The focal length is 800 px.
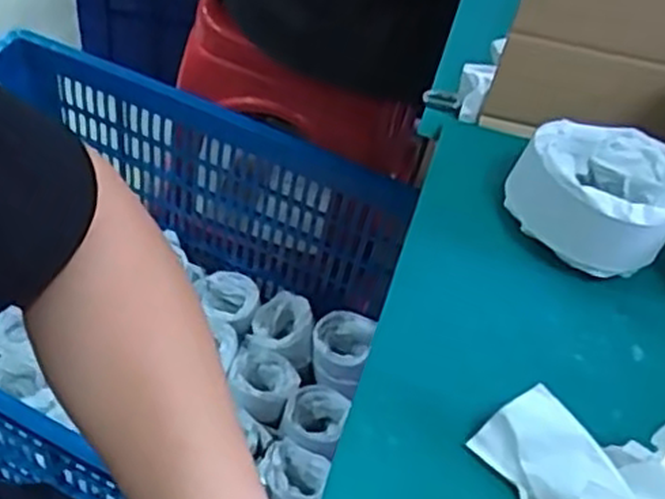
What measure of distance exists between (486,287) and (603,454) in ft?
0.428

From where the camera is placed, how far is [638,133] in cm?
52.4

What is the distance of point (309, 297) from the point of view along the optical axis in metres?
1.221

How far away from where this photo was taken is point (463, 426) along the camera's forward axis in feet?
1.431

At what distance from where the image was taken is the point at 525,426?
41.6cm

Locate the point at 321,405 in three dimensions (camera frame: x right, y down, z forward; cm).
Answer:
(-1.8, 22.2, 114.3)

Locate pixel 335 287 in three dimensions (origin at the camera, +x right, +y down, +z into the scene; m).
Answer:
(0.001, 0.056, 1.193)

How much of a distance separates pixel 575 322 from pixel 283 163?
0.622 m

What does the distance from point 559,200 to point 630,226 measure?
4.0 cm

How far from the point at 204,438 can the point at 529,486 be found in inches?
6.90

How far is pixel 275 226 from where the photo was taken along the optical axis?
115.3 cm

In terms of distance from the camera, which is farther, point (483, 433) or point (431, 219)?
point (431, 219)

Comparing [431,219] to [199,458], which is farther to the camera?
[431,219]

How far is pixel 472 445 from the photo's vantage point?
42.7 cm

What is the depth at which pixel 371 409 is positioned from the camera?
445 millimetres

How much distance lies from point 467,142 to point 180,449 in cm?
34.0

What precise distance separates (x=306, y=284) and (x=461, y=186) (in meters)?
0.677

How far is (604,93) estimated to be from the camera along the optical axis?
56.9cm

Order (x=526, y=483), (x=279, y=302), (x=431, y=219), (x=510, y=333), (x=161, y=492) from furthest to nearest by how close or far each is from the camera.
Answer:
1. (x=279, y=302)
2. (x=431, y=219)
3. (x=510, y=333)
4. (x=526, y=483)
5. (x=161, y=492)

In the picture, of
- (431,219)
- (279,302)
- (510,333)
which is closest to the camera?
(510,333)

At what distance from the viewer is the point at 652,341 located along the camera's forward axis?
0.494 meters

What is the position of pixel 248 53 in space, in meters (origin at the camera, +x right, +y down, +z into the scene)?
(-0.113, -0.258, 1.041)

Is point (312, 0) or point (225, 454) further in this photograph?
point (312, 0)
